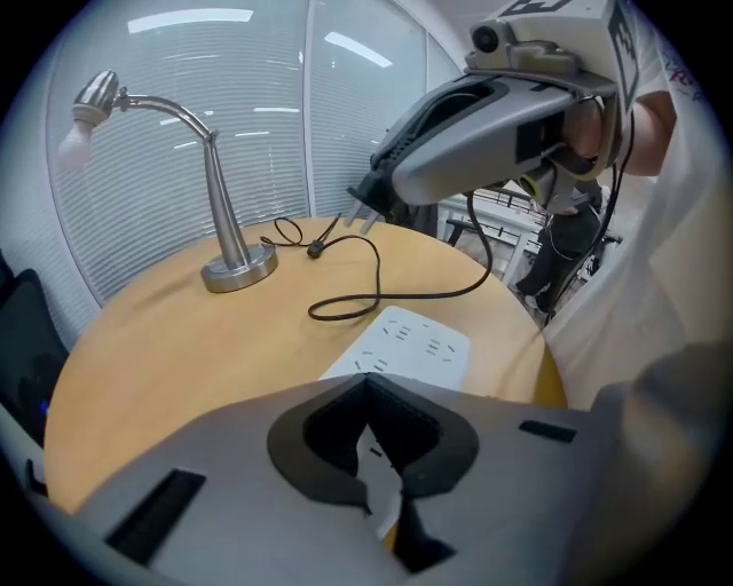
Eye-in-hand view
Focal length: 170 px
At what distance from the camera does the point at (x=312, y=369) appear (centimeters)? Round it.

14cm

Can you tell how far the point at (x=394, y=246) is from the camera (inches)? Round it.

15in

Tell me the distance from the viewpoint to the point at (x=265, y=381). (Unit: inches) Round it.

5in

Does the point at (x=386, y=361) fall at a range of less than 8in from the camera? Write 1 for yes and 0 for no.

1

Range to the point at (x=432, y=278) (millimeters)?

271mm

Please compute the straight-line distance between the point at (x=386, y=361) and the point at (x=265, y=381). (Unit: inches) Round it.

4in

